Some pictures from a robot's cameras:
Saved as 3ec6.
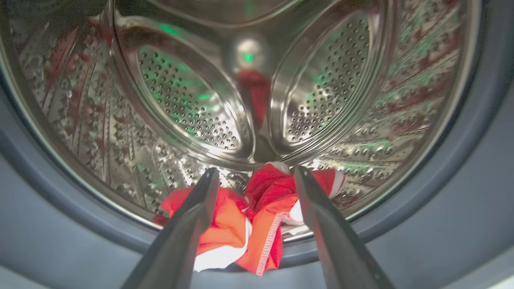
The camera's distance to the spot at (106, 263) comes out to 165 millimeters.
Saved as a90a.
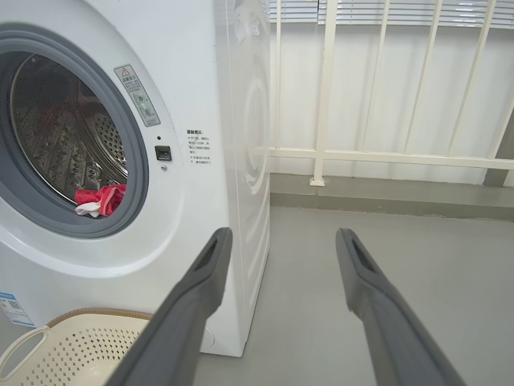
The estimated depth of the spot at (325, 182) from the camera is 1233 millimeters.
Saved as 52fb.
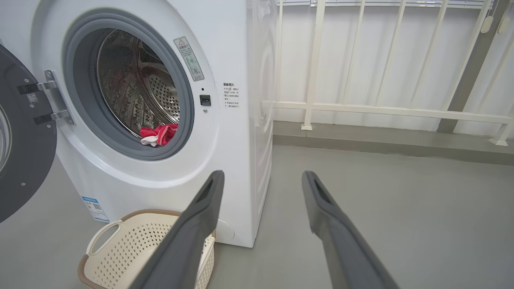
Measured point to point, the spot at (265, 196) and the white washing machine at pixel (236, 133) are 402 millimeters apart.
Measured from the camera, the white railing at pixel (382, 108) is 1086 millimeters away.
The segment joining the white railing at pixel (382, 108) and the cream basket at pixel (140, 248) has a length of 1288 millimeters.
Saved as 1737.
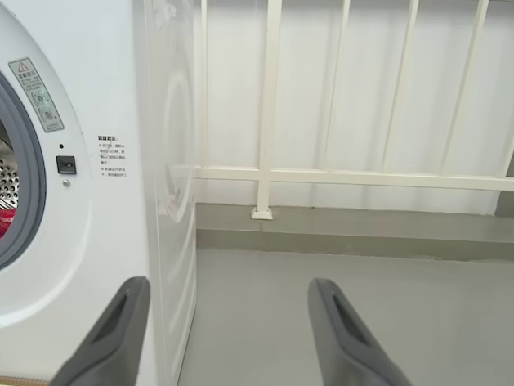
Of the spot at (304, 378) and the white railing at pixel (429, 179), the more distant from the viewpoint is the white railing at pixel (429, 179).
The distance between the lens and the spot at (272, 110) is 1191 millimeters.
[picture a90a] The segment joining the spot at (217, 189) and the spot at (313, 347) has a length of 439 millimeters.
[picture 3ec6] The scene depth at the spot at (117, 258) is 174 millimeters.
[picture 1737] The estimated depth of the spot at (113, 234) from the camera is 464 millimeters.
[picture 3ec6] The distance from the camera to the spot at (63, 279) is 136 millimeters.
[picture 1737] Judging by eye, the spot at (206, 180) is 1354 millimeters from the camera.
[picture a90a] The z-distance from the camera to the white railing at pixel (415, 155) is 1085 millimeters.
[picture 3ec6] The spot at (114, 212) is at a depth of 205 millimeters.
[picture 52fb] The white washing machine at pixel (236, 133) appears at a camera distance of 409 millimeters.
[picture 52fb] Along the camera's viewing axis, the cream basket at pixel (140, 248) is 580 millimeters out.
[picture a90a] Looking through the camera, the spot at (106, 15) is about 306 millimeters away.
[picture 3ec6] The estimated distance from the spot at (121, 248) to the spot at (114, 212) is 43 millimeters.
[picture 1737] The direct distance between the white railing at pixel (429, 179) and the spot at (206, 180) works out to 715 millimeters.
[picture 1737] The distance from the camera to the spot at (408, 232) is 1276 millimeters.
